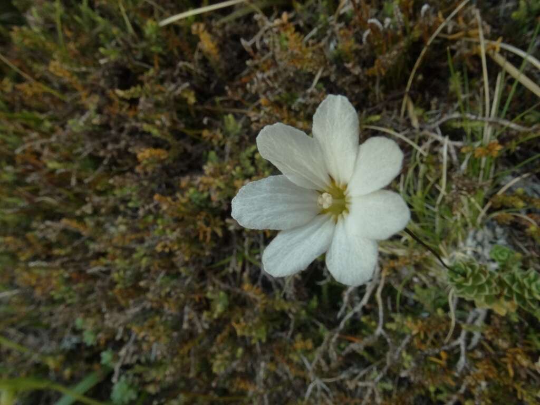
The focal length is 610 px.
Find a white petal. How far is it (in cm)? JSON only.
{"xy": [337, 136], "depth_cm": 8.5}
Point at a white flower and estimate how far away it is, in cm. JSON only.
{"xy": [324, 196], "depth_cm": 8.9}
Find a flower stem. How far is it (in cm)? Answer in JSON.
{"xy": [426, 247], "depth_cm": 9.0}
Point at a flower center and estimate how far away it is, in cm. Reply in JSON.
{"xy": [334, 201], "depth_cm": 9.1}
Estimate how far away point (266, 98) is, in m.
0.122
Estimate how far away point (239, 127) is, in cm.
12.7
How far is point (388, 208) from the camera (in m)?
0.079
